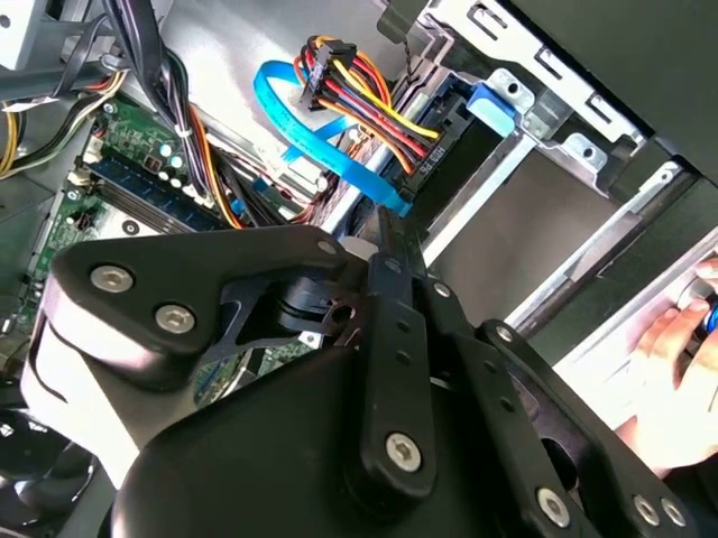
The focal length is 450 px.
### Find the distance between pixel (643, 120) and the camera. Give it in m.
0.134 m.

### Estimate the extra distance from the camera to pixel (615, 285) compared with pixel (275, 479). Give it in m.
0.096 m.

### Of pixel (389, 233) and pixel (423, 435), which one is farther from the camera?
Pixel (389, 233).

